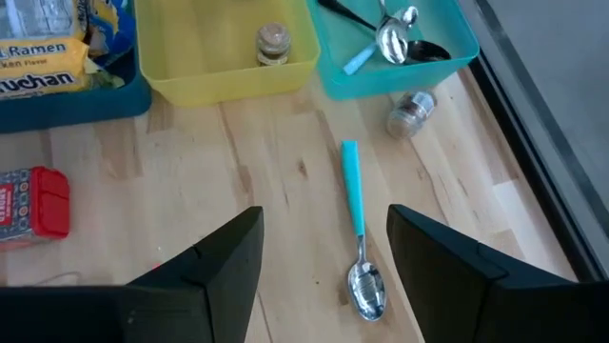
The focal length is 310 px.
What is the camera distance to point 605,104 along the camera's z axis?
158.9 cm

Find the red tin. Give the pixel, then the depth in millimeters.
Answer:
(34,206), 269 millimeters

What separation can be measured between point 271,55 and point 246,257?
311 millimetres

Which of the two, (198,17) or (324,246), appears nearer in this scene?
(324,246)

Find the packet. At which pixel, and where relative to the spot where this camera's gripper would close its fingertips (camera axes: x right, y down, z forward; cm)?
(48, 57), offset (-22.0, -11.0, 14.3)

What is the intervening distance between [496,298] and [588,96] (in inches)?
84.38

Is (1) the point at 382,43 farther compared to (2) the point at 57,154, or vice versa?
(1) the point at 382,43

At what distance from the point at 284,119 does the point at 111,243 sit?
0.23 meters

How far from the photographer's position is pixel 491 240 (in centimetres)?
36.2

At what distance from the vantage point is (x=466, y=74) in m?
0.43

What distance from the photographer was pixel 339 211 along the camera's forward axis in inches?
13.79

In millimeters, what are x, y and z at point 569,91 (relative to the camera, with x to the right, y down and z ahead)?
(1381, -398, 1584)

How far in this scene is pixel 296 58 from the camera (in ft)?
1.34

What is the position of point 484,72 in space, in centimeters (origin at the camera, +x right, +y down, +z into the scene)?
(24.8, -13.1, 41.8)

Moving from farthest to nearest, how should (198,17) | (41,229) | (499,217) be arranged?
1. (198,17)
2. (499,217)
3. (41,229)

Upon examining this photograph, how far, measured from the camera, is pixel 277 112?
37.9 centimetres

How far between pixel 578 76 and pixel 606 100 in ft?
0.60

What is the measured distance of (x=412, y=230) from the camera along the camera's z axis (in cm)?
9.2

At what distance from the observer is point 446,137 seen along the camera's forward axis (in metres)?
0.40
